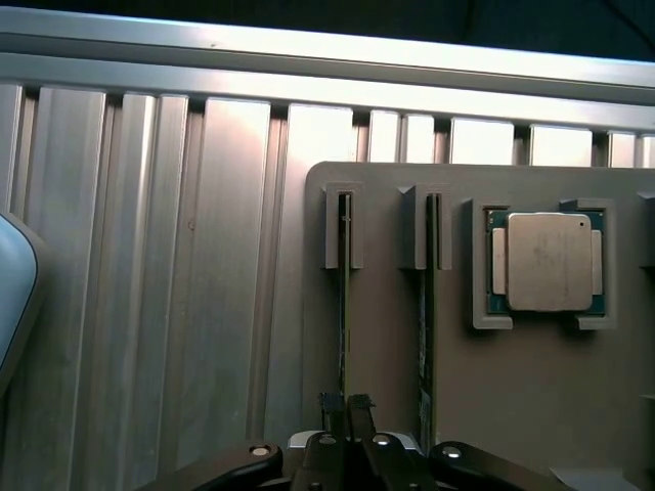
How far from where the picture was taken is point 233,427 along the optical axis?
0.614 ft

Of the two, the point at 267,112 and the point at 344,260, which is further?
the point at 267,112

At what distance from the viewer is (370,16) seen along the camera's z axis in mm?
1100

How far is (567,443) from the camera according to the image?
0.185 meters

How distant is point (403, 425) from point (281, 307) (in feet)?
0.252

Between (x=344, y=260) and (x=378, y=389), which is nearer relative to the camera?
(x=344, y=260)

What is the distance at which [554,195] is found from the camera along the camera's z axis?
19.0 cm

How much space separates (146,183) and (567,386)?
0.722ft

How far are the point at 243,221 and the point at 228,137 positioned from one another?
0.041 meters

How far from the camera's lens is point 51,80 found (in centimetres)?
19.1

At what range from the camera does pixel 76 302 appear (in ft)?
0.616

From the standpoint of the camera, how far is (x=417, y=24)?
109.5 cm

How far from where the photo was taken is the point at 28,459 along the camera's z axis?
184 mm

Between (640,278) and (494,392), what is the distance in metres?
0.088

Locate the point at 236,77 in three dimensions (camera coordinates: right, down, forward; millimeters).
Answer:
(-44, -84, 195)

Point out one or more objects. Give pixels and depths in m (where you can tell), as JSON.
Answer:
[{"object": "ram", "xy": [344, 306]}, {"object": "square silver processor chip", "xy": [551, 262], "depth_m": 0.173}, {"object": "grey holder", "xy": [385, 338], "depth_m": 0.184}]

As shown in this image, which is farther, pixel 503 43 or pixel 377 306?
pixel 503 43

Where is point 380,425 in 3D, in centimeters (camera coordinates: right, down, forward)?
(2.4, 7.9, 18.2)
